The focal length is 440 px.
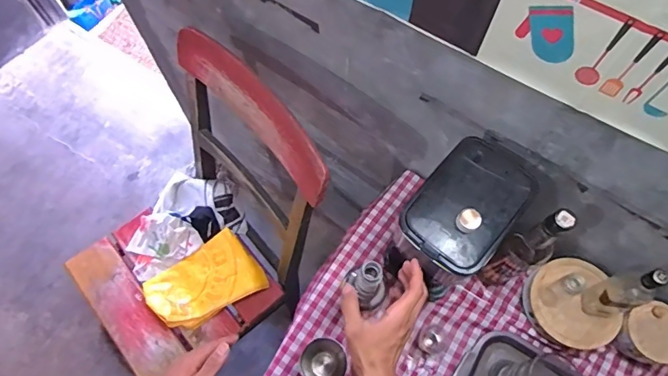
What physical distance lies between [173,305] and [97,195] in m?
0.78

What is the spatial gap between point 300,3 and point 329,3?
5.8 cm

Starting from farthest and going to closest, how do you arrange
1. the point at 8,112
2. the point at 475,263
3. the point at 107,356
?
the point at 8,112
the point at 107,356
the point at 475,263

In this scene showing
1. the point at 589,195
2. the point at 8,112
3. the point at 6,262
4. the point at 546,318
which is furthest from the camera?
the point at 8,112

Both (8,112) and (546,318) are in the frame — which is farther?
(8,112)

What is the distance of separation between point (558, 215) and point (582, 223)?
0.626 feet

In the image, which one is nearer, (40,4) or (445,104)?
(445,104)

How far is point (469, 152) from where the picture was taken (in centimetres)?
65.3

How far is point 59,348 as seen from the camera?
54.85 inches

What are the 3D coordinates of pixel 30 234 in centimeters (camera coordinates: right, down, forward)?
(-103.9, 16.0, 153.0)

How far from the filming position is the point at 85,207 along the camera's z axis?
1574 mm

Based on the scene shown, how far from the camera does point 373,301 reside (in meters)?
0.65

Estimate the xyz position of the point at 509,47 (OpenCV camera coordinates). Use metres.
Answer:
(0.217, -0.173, 0.543)

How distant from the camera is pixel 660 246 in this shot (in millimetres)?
662

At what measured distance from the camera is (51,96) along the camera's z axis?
5.695 ft

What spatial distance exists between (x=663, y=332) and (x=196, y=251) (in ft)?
3.10

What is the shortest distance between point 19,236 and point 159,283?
2.639 ft

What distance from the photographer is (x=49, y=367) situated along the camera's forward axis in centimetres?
137.6

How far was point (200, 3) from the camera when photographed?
2.920ft

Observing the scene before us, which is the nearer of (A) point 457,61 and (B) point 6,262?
(A) point 457,61

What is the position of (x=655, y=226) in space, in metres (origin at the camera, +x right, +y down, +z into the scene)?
(0.474, 0.057, 0.641)

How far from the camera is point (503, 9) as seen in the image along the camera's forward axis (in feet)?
1.68

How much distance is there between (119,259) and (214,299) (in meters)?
0.28
